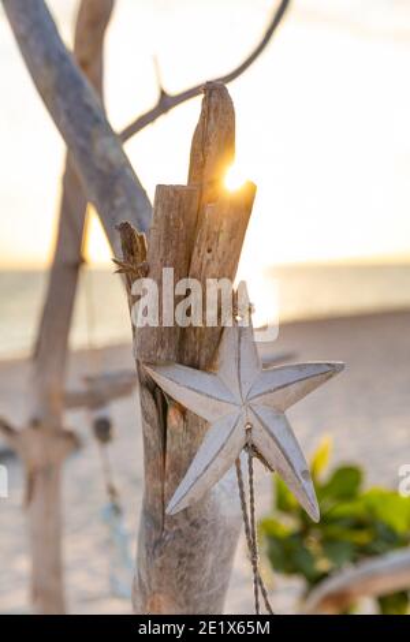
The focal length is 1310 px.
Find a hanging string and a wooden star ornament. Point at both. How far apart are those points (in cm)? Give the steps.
Hanging string: pixel (252, 525), depth: about 100.6 cm
Wooden star ornament: pixel (242, 414), depth: about 96.2 cm
Offset across the image: about 8.9 cm
Depth offset = 100.6 - 96.2 = 4.4 cm
Distance = sqrt(offset across the image^2 + depth offset^2) = sqrt(8.9^2 + 4.4^2) = 9.9 cm
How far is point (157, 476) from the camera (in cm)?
106.9
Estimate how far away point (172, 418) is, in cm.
102.3
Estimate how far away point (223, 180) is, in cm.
96.2
